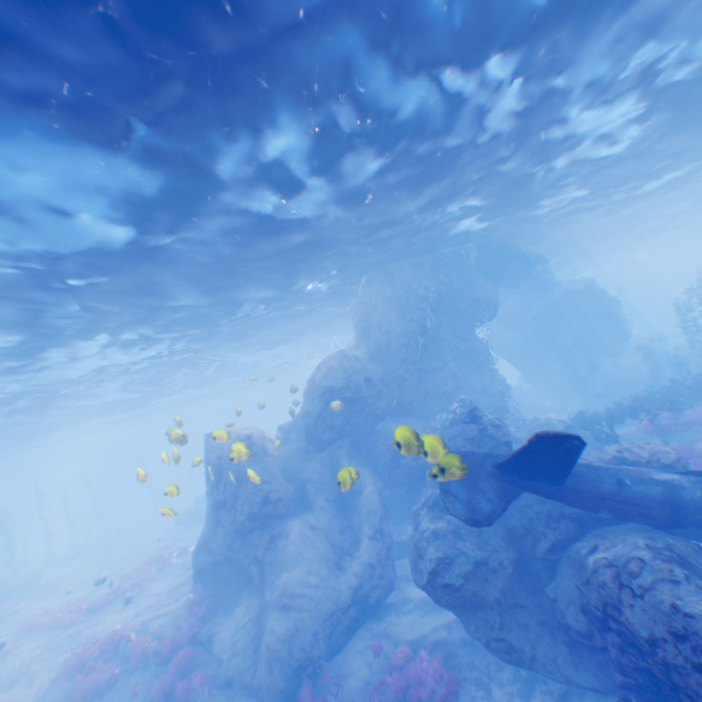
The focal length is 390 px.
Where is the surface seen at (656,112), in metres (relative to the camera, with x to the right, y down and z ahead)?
(11.05, -8.61, 14.34)

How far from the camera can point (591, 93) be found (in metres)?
11.8

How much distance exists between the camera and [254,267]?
16.1 metres

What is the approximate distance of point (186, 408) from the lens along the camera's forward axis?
56820mm

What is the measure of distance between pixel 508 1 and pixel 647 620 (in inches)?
464

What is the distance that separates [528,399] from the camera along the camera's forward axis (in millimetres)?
32514

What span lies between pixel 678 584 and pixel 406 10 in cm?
1130

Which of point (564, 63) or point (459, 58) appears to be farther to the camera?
point (564, 63)

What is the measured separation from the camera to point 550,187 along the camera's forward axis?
59.2ft

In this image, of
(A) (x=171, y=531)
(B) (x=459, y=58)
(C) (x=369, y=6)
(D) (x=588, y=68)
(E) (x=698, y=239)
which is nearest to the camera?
(C) (x=369, y=6)

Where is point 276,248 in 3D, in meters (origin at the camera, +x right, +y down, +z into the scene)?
(-2.93, -3.98, 15.07)

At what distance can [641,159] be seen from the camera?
721 inches

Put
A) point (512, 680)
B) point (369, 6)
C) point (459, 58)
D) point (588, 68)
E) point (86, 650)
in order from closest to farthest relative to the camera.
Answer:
point (369, 6) → point (459, 58) → point (512, 680) → point (588, 68) → point (86, 650)

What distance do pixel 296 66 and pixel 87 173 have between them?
5120 mm

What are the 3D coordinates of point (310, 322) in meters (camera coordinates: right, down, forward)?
(-3.08, -2.13, 28.61)

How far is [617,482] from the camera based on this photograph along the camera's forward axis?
924 centimetres

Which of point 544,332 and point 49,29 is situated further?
point 544,332

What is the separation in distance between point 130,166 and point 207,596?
1557 cm

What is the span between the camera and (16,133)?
7058 millimetres

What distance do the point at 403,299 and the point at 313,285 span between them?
16.1ft

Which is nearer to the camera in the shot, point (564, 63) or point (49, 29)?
point (49, 29)

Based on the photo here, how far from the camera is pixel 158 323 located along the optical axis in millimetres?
18813

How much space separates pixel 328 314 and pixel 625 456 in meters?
20.4
